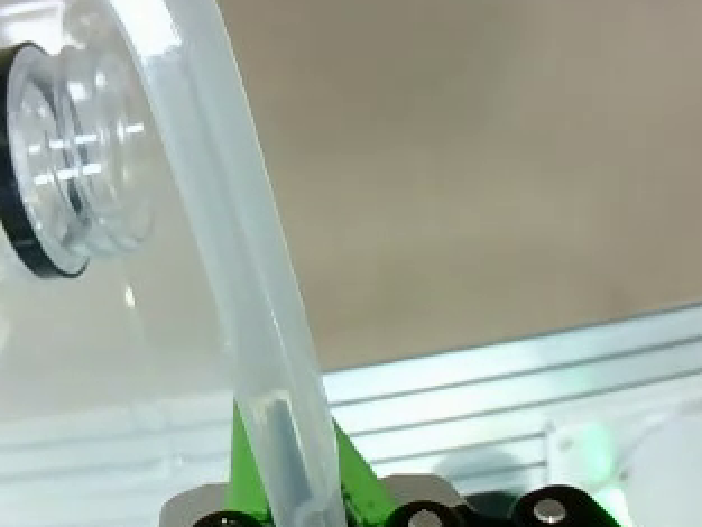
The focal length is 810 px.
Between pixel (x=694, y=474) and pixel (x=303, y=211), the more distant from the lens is pixel (x=694, y=474).
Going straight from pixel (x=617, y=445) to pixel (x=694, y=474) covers 68 millimetres.
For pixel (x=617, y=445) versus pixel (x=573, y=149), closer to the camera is pixel (x=573, y=149).
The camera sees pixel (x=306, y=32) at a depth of 300 millimetres.
